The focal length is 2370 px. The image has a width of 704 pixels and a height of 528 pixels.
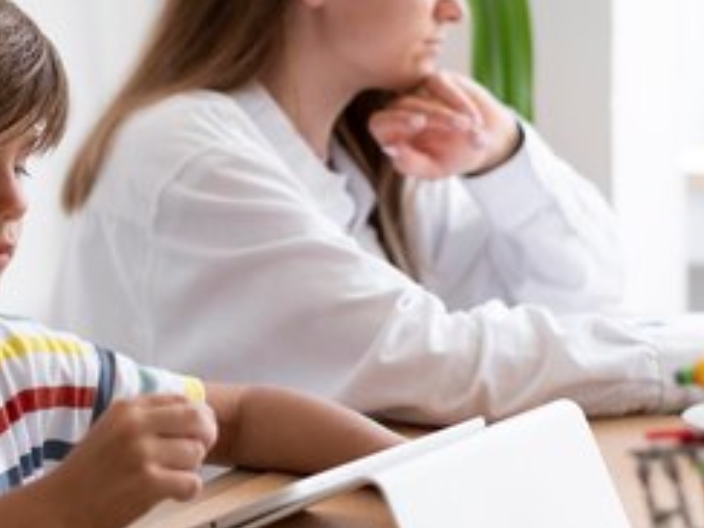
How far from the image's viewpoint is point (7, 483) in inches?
58.9

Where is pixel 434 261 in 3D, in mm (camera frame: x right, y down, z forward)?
(80, -3, 2309)

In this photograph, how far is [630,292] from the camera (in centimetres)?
316

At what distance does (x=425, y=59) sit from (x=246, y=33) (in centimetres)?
17

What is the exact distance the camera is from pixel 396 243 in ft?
7.21

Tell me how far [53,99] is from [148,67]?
0.65 m

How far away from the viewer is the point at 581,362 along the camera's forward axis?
5.77 feet

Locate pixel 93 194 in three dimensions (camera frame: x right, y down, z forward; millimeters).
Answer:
(-216, -58, 1978)

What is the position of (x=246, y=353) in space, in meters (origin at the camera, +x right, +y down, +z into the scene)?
(-0.08, 0.07, 1.84)

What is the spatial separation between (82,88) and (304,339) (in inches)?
44.6

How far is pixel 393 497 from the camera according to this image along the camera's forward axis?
47.3 inches

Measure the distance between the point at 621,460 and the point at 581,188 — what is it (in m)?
0.73

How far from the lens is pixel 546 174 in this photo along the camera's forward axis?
225 centimetres

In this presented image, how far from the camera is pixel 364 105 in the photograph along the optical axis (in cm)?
220

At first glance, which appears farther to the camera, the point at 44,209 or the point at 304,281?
the point at 44,209

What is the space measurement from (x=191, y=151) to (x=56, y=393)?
390 mm

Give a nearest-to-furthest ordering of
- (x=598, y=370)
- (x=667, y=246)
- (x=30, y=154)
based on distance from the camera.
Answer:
(x=30, y=154) < (x=598, y=370) < (x=667, y=246)

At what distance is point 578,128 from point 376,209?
869 mm

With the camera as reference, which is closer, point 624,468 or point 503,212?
point 624,468

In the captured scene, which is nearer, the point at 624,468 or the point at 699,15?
the point at 624,468

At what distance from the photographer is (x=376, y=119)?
7.06 feet

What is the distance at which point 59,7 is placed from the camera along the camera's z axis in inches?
110

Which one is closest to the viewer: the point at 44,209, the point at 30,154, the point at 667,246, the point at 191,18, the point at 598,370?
the point at 30,154
